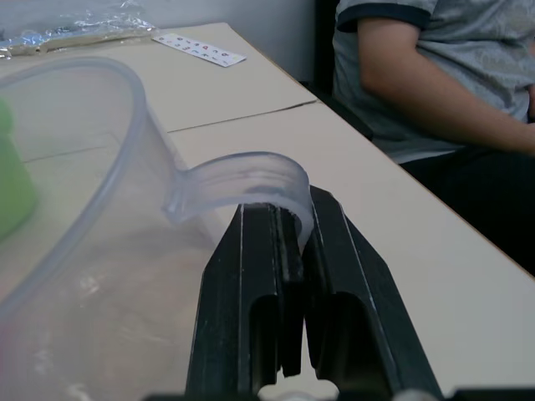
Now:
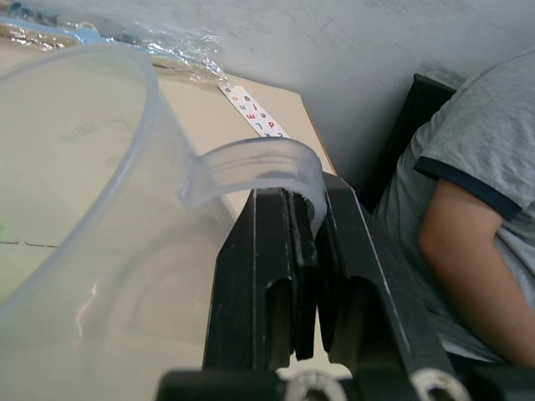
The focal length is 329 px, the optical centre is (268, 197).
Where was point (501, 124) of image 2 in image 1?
out of view
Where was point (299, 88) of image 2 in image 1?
[221, 14]
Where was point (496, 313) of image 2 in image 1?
[443, 106]
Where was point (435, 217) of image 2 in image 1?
[364, 55]
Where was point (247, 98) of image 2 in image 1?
[179, 38]
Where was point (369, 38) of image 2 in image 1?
out of view
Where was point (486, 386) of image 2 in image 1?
on the gripper
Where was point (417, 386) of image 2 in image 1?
on the gripper
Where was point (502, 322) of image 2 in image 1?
[451, 111]
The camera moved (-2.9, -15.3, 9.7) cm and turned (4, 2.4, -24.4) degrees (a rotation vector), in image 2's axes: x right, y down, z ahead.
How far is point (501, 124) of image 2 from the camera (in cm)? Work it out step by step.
In image 1: out of view, so can't triangulate
Depth ≈ 45.3 cm
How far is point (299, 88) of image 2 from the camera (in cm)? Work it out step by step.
In image 1: (221, 14)
Lens distortion: small
Without the rotation = (221, 14) rotated by (-4, -2.4, 24.4) degrees = (282, 36)
Disparity in y = 36 − 88 = -52 px
Pixels from centre = 36 − 197 = -161 px
Depth = (focal length × move down − pixels from centre × move ahead) / disparity = (329 × (-15.3) − (-161) × 9.7) / (-52) = (-5033.7 − (-1561.7)) / (-52) = -3472 / (-52) = 66.8 cm
